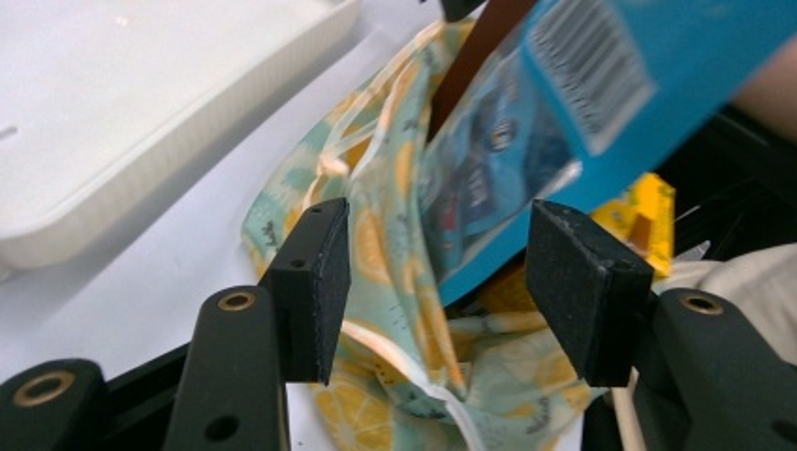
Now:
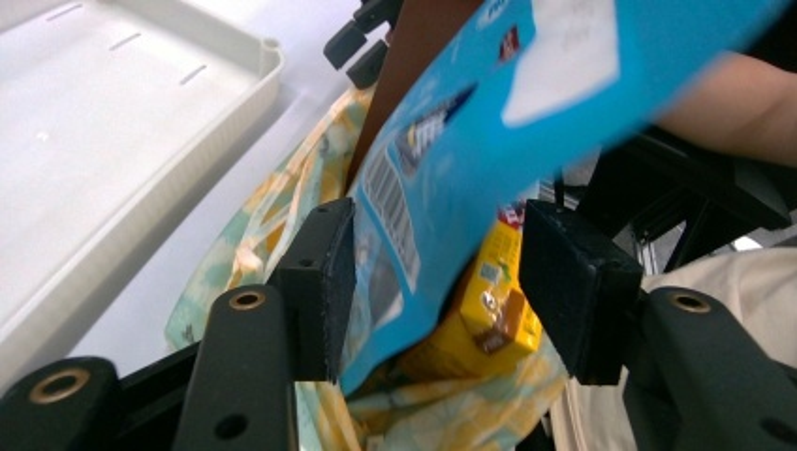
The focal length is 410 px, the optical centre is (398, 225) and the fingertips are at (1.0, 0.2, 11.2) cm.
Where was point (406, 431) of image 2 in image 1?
[498, 359]
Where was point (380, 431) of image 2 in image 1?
[467, 359]
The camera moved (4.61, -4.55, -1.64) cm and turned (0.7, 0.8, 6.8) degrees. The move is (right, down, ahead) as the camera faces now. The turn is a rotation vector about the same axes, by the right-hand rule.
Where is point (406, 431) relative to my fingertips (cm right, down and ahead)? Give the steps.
Match in image 1: (498, 359)
Lens distortion: small
Without the rotation = (498, 359) rotated by (-0.7, -0.8, -6.8) degrees = (508, 352)
Parallax in x = 508 - 406 = 102 px
Pixels from centre = 508 - 398 = 110 px
Depth = (focal length * move right - pixels from centre * move ahead) / parallax = (410 * 4.61 - 110 * (-1.64)) / 102 = (1890.1 - (-180.4)) / 102 = 2070.5 / 102 = 20.3 cm
Right of the camera = (x - centre x) * depth / focal length = (406 - 398) * 20.3 / 410 = 0.4 cm
Down from the camera = (y - centre y) * depth / focal length = (431 - 225) * 20.3 / 410 = 10.2 cm
Offset = (right, down, depth) - fingertips = (0.4, 10.2, 20.3) - (1.0, 0.2, 11.2) = (-0.6, 10.0, 9.1) cm
Between the fingers? no
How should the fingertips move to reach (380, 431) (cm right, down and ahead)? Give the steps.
Match in image 1: (467, 359)
Lens distortion: small
Without the rotation = (467, 359) rotated by (-0.7, -0.8, -6.8) degrees = (477, 355)
Parallax in x = 477 - 380 = 97 px
Pixels from centre = 477 - 398 = 79 px
Depth = (focal length * move right - pixels from centre * move ahead) / parallax = (410 * 4.61 - 79 * (-1.64)) / 97 = (1890.1 - (-129.56)) / 97 = 2019.66 / 97 = 20.8 cm
Right of the camera = (x - centre x) * depth / focal length = (380 - 398) * 20.8 / 410 = -0.9 cm
Down from the camera = (y - centre y) * depth / focal length = (431 - 225) * 20.8 / 410 = 10.5 cm
Offset = (right, down, depth) - fingertips = (-0.9, 10.5, 20.8) - (1.0, 0.2, 11.2) = (-1.9, 10.3, 9.6) cm
Between the fingers? no
